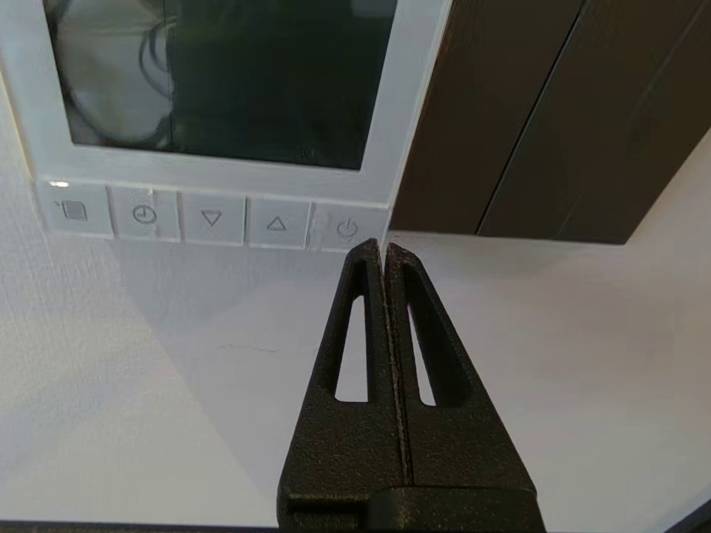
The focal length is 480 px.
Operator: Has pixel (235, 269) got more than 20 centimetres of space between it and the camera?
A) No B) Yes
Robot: A
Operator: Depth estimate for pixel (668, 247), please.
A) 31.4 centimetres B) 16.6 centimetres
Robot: B
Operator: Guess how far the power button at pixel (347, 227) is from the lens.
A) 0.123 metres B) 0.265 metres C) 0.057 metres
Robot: A
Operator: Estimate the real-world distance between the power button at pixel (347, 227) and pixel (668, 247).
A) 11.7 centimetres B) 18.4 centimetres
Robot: A
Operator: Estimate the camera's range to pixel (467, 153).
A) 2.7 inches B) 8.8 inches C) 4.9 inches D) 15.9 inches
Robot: C
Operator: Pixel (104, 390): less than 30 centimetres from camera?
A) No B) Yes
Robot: B
